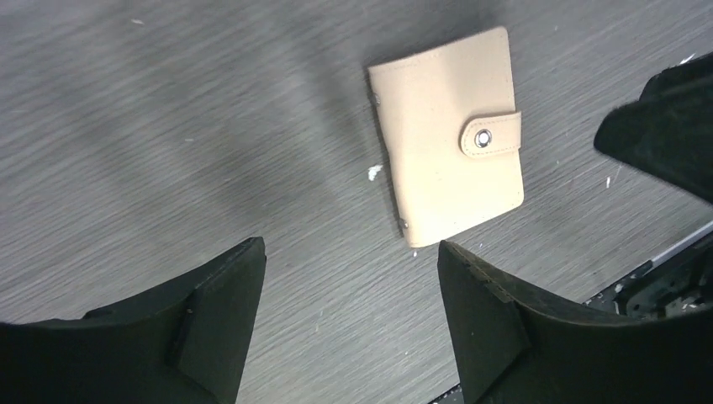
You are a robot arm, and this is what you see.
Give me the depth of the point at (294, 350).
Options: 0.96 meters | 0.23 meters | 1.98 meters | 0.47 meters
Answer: 0.23 meters
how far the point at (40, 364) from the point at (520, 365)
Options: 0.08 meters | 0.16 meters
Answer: 0.08 meters
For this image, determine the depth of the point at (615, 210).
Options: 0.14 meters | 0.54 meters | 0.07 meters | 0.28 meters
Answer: 0.28 meters
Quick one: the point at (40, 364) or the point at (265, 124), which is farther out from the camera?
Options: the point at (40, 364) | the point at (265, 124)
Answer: the point at (265, 124)
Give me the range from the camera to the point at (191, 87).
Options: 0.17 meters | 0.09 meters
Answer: 0.17 meters
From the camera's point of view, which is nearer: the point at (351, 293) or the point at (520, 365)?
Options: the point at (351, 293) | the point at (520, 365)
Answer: the point at (520, 365)
